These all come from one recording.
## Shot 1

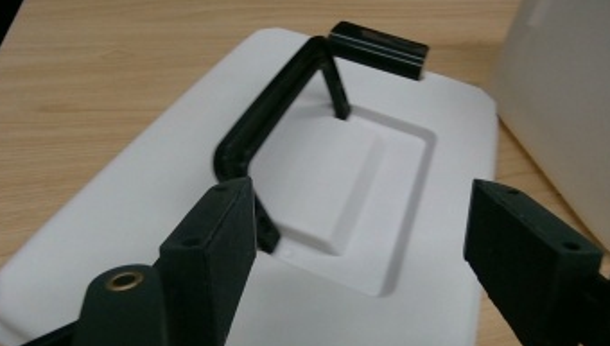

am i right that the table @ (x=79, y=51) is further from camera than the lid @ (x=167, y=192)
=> yes
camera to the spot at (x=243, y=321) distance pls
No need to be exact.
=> 140 mm
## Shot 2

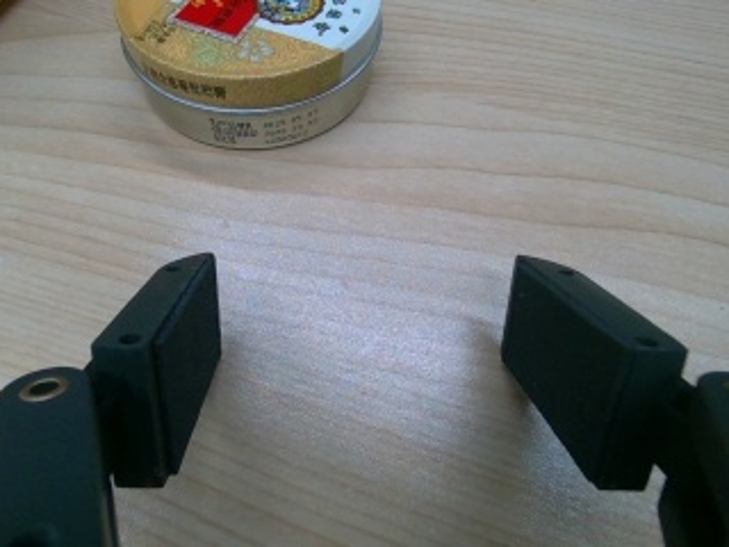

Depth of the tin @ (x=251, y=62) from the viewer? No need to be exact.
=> 115 mm
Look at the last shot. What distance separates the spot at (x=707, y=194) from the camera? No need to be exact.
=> 137 mm
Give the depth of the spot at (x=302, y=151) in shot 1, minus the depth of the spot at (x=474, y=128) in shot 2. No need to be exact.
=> 58 mm
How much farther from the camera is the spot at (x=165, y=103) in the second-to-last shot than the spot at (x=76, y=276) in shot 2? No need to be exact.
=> 149 mm
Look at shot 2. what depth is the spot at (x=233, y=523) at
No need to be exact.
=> 89 mm
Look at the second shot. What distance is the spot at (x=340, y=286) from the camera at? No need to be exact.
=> 115 mm
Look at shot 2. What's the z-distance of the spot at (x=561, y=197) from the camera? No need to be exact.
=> 133 mm
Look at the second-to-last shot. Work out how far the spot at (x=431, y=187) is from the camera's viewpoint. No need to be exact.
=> 190 mm
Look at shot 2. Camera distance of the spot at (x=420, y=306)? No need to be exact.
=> 114 mm
